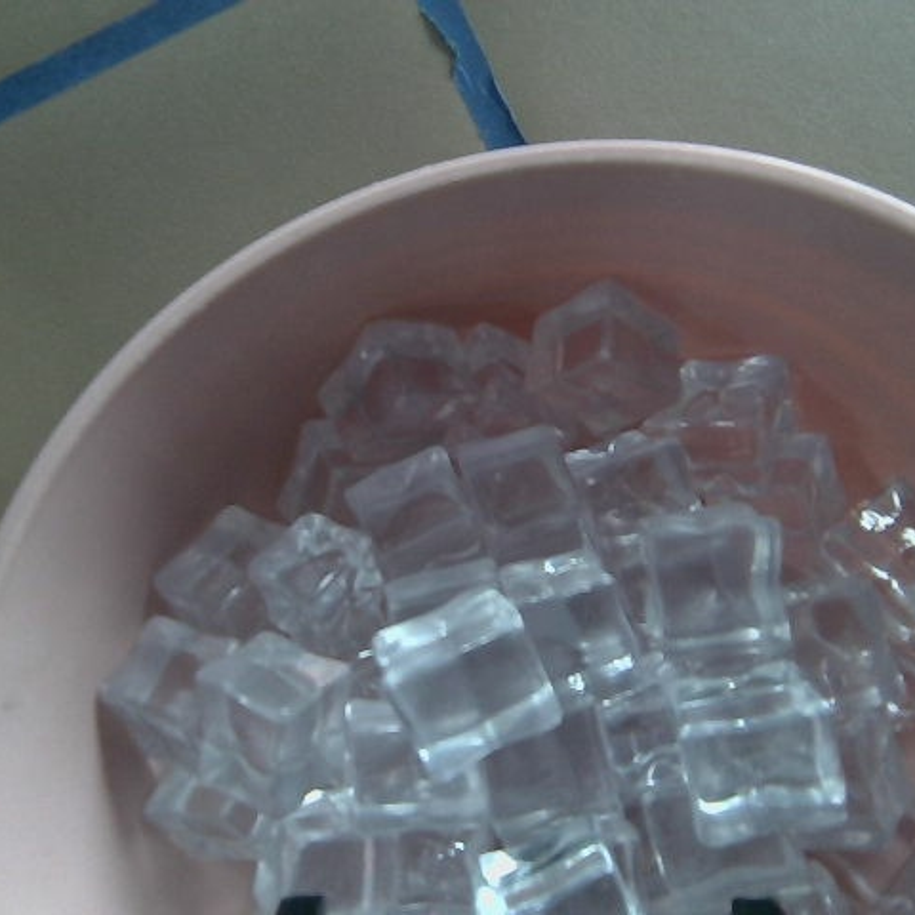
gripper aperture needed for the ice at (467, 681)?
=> About 1.0 inches
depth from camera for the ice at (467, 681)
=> About 5.7 inches
